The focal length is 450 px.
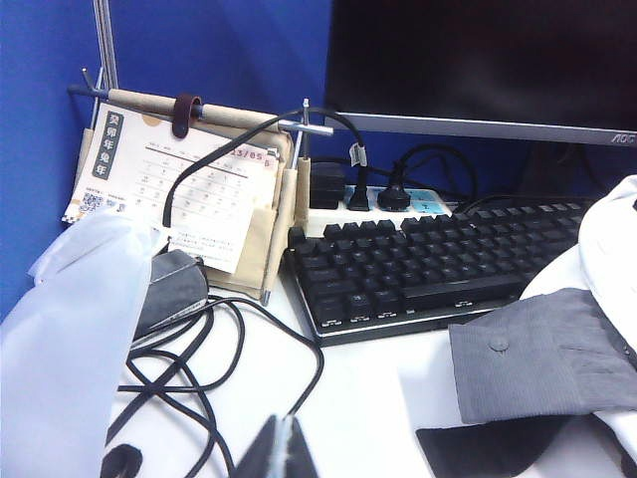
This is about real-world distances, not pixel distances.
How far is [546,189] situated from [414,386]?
0.370 meters

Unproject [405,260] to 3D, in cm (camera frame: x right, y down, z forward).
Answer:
(7.2, 1.8, 41.1)

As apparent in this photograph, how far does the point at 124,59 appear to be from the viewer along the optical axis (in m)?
0.521

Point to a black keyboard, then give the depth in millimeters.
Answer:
(428, 263), 412 millimeters

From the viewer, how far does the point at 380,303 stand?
0.364m

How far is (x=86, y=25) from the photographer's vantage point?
45.4 cm

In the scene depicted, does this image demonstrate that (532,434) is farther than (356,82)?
No

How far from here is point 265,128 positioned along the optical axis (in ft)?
1.251

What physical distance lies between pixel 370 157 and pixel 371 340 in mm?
282

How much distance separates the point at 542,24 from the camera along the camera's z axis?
408 mm

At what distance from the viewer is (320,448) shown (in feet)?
0.926

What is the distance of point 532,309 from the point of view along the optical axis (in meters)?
0.301

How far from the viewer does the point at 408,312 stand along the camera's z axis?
37.4 centimetres

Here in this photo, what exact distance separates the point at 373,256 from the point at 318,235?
8.0 centimetres

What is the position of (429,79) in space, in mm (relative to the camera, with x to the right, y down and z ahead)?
(96, -151, 425)

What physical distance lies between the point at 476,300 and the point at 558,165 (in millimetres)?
265

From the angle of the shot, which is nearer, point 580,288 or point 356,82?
point 580,288

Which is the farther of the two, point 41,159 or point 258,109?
point 258,109
